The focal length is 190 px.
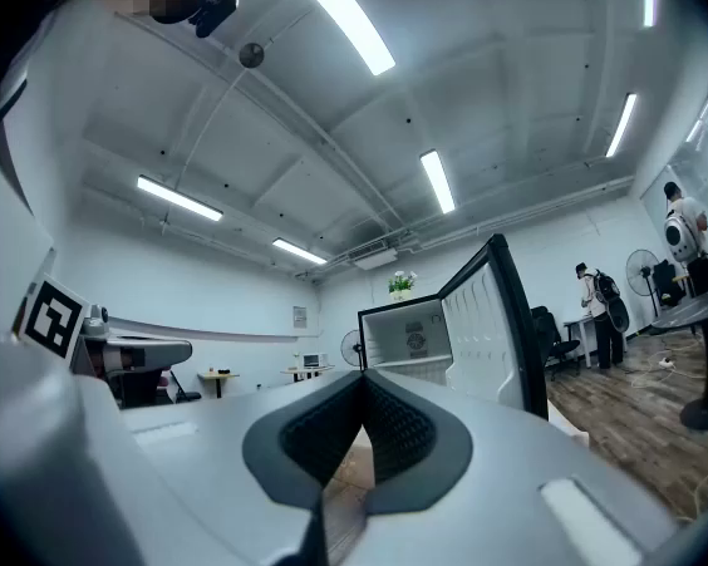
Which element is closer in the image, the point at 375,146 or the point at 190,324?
the point at 375,146

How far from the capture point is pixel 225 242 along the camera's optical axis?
319.7 cm

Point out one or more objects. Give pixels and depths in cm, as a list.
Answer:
- fridge (409, 338): 95.1 cm

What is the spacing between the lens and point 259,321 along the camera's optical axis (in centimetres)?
379.3

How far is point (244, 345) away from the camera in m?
3.39

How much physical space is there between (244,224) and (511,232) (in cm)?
501.6

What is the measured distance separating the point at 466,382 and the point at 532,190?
166.46 inches

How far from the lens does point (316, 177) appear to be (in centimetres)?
267.8

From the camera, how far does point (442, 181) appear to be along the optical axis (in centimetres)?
203.4

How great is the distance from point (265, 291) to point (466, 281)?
429.1 cm

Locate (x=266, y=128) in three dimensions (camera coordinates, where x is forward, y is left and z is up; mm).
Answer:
(1671, 993, 1709)

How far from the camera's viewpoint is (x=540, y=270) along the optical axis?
98.27 inches

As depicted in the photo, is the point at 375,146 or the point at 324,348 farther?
the point at 324,348

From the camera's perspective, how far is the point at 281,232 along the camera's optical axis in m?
3.35

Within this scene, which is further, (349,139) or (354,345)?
(354,345)

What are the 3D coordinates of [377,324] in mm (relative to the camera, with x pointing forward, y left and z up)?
(983, -121, -219)

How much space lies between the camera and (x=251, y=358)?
3421 millimetres

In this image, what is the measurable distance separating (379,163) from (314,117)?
1.19 metres
